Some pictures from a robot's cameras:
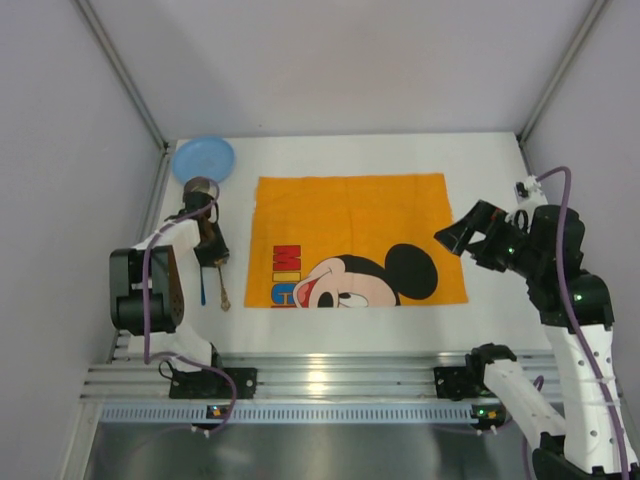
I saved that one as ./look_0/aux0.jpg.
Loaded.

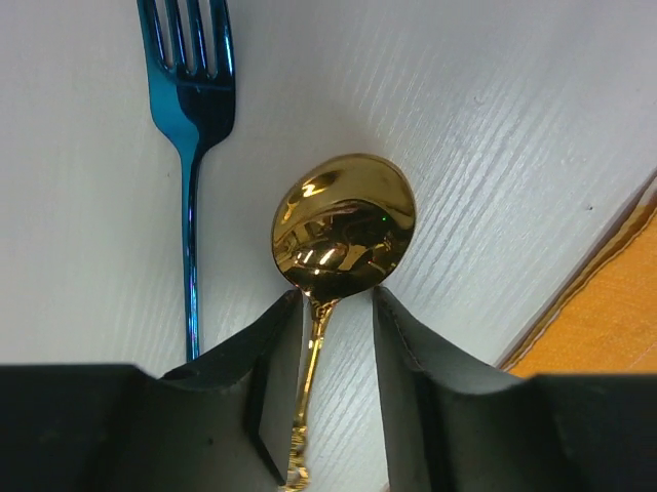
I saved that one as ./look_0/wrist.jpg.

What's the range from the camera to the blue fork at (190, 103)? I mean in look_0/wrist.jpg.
10.9 cm

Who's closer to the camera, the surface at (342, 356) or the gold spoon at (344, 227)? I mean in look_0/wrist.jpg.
the gold spoon at (344, 227)

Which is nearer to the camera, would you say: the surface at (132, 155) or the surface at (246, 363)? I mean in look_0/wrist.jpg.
the surface at (246, 363)

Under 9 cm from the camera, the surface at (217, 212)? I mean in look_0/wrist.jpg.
no

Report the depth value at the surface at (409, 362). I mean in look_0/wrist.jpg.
8.0 cm

